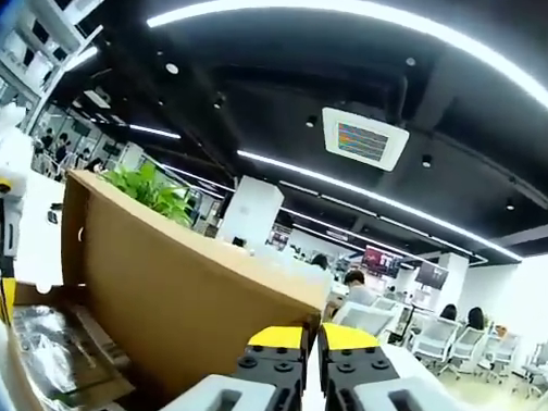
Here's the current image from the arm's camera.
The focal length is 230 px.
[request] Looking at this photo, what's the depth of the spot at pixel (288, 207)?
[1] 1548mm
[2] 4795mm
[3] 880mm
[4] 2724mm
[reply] [2] 4795mm
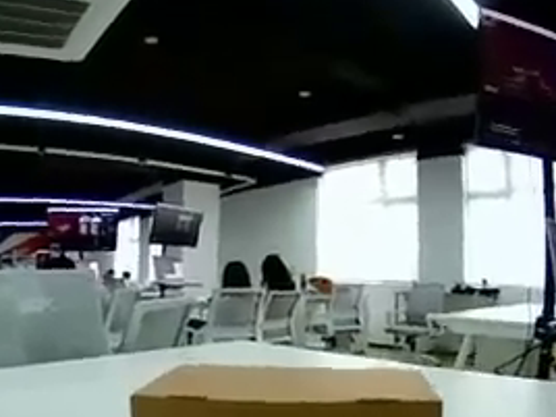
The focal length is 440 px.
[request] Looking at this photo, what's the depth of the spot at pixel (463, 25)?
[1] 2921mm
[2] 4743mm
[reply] [1] 2921mm
